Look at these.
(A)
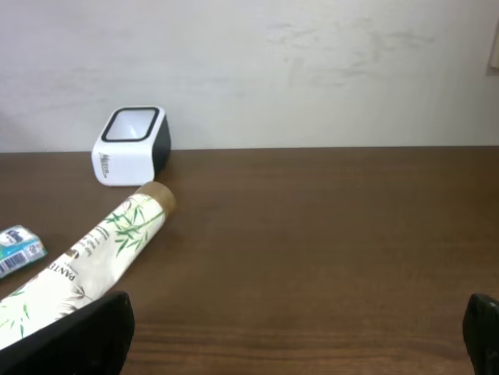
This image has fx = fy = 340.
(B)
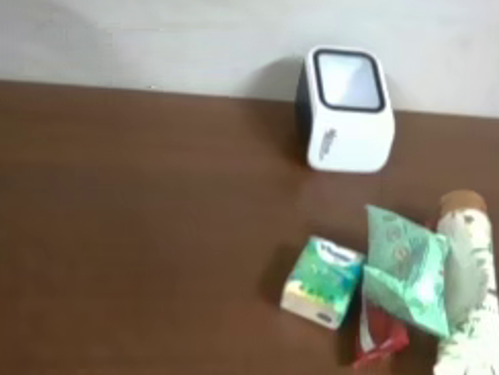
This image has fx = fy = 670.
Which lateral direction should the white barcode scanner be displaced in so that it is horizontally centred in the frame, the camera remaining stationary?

left

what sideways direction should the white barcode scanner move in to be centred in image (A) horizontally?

right

